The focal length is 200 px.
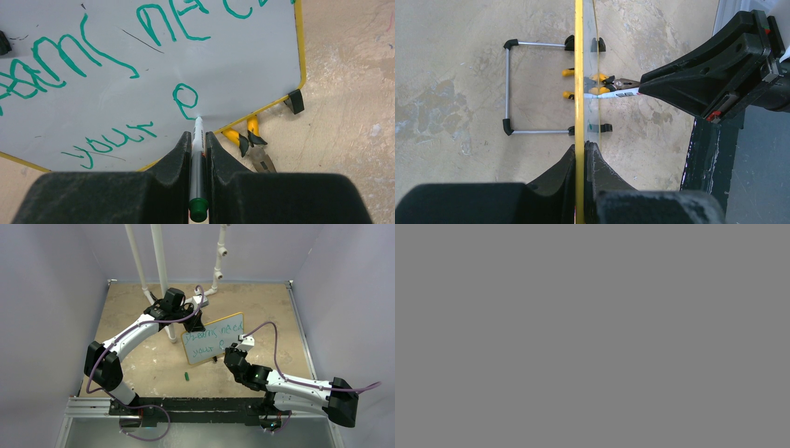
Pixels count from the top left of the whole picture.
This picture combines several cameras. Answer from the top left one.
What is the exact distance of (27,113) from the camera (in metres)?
0.166

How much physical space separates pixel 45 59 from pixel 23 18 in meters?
0.027

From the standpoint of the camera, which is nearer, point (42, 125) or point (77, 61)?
point (77, 61)

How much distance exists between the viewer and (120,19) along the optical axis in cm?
13.1

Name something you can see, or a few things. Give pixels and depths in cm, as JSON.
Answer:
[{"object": "green-capped marker", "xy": [197, 161], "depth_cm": 11.2}, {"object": "fresh loop letter", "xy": [185, 99], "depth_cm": 19.3}]

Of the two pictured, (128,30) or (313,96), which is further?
(313,96)

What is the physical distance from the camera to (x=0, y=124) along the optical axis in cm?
16.7

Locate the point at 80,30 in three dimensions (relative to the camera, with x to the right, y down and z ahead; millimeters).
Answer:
(-79, -55, 131)

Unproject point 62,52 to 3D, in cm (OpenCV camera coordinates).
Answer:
(-9.6, -4.3, 13.8)

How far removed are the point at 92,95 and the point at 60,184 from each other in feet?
0.501

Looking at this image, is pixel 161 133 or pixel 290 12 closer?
pixel 290 12

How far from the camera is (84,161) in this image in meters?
0.225

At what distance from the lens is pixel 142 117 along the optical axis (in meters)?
0.197

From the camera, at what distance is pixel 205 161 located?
113 mm

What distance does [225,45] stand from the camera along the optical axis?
16.2 cm

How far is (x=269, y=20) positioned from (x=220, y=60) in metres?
0.049

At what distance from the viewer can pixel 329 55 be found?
0.844ft

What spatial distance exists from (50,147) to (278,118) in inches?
9.96
